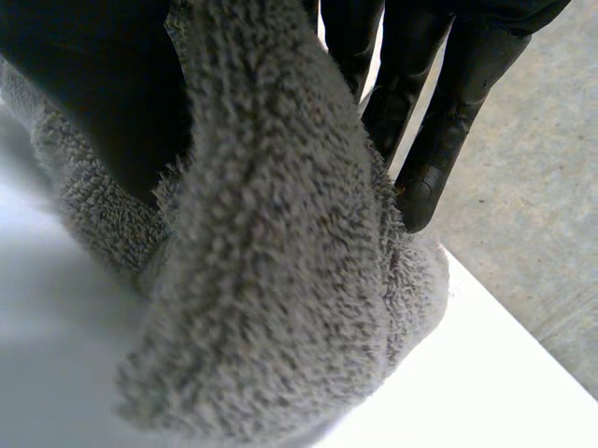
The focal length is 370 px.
Distance from camera: which is greater, the point at (520, 353) or the point at (594, 187)?
Answer: The point at (594, 187) is the farther one.
Distance from camera: which is greater, the point at (591, 203) or the point at (484, 111)?
Answer: The point at (484, 111) is the farther one.
Estimate depth: the point at (545, 165).
Answer: Approximately 57.6 centimeters.
